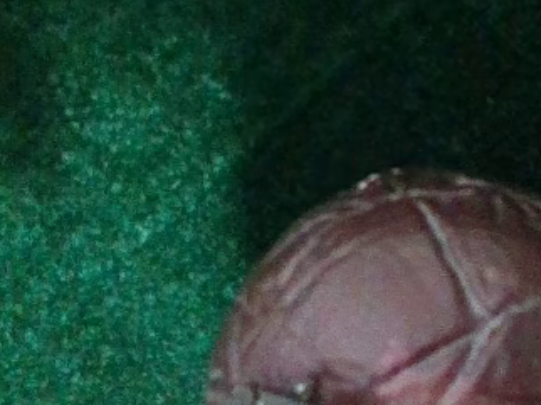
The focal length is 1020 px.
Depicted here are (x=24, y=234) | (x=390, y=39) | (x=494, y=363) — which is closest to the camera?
(x=494, y=363)

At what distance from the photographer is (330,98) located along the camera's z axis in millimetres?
150

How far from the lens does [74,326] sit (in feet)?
0.57

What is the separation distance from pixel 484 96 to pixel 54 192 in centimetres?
7.0

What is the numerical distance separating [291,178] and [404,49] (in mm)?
26

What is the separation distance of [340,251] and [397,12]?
41 mm

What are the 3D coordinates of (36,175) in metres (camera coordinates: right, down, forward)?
(-0.037, -0.004, 0.166)

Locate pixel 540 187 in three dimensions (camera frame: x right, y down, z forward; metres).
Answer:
(0.039, -0.002, 0.146)

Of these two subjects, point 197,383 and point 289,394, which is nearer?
point 289,394

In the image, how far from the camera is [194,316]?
0.548 feet

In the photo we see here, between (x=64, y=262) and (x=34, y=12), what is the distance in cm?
4.0

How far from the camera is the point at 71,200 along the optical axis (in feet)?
0.54

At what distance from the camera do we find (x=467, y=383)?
10.7 centimetres

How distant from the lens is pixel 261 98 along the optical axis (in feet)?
0.50

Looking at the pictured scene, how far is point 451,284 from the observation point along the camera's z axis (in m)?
0.11

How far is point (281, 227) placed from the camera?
158 millimetres

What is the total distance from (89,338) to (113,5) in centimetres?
5.6

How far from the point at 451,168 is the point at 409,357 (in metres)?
0.04

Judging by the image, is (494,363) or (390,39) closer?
(494,363)

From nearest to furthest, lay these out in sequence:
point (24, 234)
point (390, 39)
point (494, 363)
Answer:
point (494, 363)
point (390, 39)
point (24, 234)

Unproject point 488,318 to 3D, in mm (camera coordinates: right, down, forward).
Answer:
(23, 12, 108)

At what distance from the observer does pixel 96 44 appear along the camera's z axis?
0.514ft

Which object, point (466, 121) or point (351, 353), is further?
point (466, 121)
